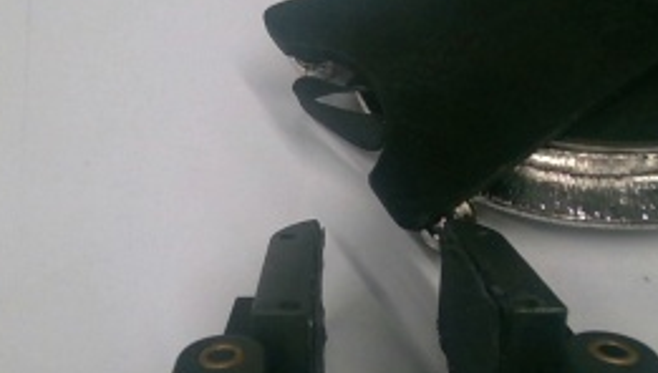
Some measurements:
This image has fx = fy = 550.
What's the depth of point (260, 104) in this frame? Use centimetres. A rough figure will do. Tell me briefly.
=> About 14 centimetres.
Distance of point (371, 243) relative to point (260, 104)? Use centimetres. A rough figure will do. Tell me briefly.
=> Around 5 centimetres, point to point.
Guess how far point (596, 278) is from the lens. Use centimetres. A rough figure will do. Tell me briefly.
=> Depth: 11 centimetres.
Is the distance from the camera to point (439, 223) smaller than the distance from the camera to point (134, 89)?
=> Yes.
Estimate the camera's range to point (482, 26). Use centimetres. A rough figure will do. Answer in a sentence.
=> It's roughly 13 centimetres from the lens.
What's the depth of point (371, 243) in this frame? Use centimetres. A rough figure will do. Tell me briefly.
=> Somewhere near 12 centimetres.
